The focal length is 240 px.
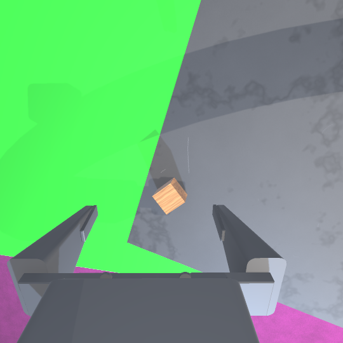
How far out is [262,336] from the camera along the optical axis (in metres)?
1.113

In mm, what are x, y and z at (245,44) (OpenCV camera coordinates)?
(63, -108, 201)

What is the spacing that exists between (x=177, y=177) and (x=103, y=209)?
0.091 metres

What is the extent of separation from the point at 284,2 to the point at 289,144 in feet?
0.375

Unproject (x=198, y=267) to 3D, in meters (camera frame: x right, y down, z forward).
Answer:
(0.029, 0.104, 0.256)

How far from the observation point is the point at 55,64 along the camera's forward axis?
23.2cm

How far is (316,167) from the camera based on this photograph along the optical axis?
0.215 meters

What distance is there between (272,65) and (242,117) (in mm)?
48

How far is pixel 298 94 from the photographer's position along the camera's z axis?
0.204 m

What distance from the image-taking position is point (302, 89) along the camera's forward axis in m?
0.203

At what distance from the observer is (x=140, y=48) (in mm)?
216

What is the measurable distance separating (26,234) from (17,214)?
27mm

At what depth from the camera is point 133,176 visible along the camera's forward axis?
0.804 ft

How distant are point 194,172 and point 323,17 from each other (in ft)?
0.534

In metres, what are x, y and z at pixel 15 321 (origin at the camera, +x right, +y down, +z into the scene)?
(-0.908, 0.874, 1.355)

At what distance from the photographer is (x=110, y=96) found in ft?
0.755

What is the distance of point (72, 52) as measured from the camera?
0.743 feet

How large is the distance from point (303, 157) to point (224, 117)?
0.079 meters
